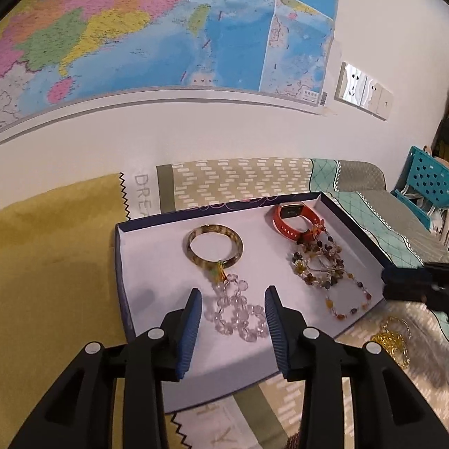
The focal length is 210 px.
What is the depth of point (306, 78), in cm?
27.0
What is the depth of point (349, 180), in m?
0.461
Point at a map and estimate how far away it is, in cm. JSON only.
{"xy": [263, 59], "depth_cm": 22.6}
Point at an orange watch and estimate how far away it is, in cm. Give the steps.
Location: (290, 210)
Endpoints: (278, 204), (316, 239)
Span in pixels = √((316 - 278)² + (239 - 204)²) = 52 px
True span ≈ 6.8 cm
Depth = focal length × true span / span in pixels = 210 × 6.8 / 52 = 27.5 cm
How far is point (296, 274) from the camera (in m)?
0.229
